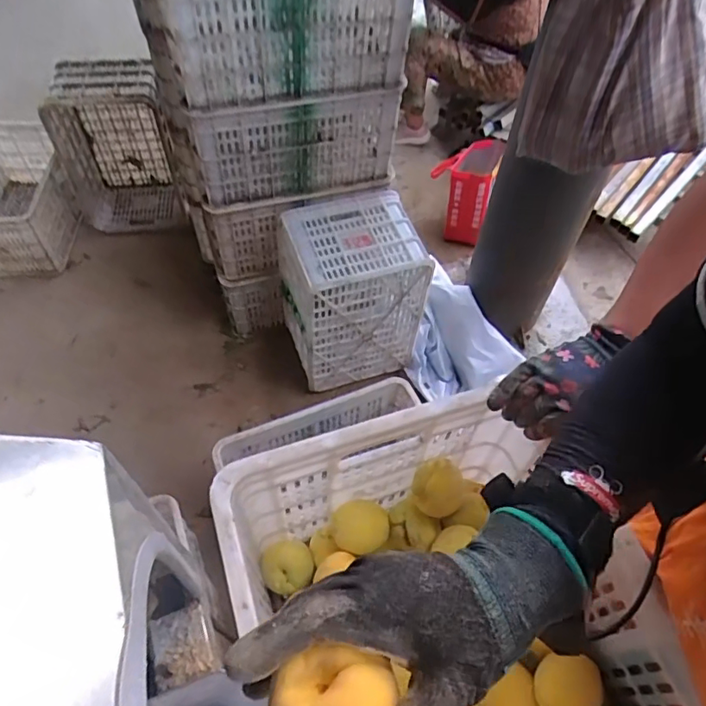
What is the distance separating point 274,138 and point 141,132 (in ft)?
3.758

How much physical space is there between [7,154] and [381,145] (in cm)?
161.1

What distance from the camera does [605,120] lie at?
1028 millimetres

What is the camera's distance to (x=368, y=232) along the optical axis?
4.924ft

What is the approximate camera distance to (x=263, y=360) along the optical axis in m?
1.876

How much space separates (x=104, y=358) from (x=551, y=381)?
5.296 feet

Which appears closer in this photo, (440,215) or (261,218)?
(261,218)

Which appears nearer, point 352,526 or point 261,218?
point 352,526

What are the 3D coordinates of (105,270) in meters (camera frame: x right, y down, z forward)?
(-0.950, -0.317, 2.088)

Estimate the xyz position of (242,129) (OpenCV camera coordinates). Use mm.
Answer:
(-262, -533, 1293)

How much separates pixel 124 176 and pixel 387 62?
1.399 meters

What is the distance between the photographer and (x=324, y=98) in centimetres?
133.6

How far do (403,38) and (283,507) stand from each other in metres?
1.185

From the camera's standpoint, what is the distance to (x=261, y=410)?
1.760 metres

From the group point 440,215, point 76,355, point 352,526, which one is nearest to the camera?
point 352,526

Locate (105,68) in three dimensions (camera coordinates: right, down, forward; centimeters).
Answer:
(-82.9, -95.4, 182.3)

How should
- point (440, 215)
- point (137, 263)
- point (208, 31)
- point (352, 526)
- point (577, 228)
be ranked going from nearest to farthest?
point (352, 526), point (208, 31), point (577, 228), point (137, 263), point (440, 215)

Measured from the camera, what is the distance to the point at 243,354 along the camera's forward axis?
1.860 meters

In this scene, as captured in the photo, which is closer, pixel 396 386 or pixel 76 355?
pixel 396 386

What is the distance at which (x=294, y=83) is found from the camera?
1274 millimetres

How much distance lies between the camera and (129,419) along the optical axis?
1702mm

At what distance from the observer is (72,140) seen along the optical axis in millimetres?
1974

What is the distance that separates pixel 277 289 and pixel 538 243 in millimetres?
830
